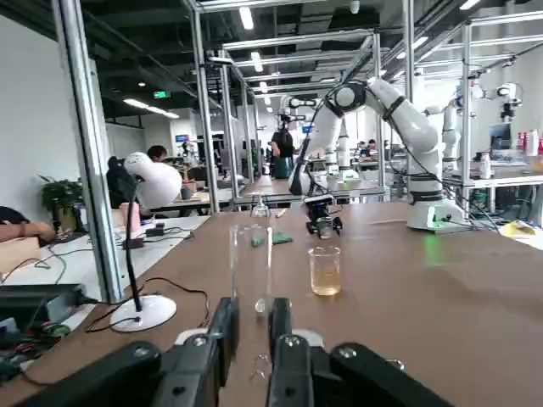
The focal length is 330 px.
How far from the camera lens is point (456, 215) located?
1222 millimetres

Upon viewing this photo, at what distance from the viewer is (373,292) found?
0.759 m

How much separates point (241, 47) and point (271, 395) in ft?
8.547

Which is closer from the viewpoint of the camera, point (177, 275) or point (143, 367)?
point (143, 367)

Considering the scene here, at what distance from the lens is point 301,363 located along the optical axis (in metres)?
0.096

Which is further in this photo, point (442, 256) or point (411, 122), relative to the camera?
point (411, 122)

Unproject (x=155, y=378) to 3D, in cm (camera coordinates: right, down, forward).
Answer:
(-3.1, 4.5, 8.6)

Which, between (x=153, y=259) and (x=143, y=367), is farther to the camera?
(x=153, y=259)

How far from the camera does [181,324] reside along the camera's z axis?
2.236ft

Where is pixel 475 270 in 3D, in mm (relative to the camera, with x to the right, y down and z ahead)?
(514, 157, 828)

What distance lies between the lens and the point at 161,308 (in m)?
0.732

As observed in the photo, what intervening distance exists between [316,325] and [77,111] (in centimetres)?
69.1

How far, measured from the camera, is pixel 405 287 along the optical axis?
76.9cm

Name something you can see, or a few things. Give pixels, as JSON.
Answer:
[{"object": "upright glass test tube", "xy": [252, 253]}]

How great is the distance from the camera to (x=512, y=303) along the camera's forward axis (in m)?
0.652

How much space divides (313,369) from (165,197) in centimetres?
70.9

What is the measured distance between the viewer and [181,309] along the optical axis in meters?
0.749

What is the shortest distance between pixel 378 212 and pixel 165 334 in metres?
1.239
